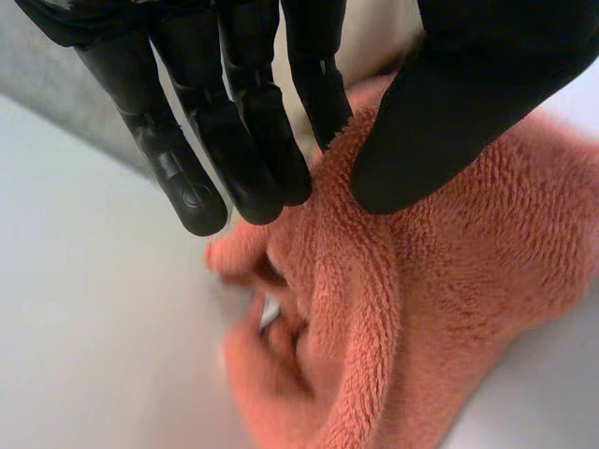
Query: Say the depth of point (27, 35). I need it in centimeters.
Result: 42.5 centimeters
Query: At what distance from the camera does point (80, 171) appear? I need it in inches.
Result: 16.1 inches
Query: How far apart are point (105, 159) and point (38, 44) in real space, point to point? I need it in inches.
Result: 5.9 inches
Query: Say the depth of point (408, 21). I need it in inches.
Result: 10.5 inches
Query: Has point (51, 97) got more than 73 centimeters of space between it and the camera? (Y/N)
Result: N
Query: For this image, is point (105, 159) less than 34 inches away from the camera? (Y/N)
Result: Y
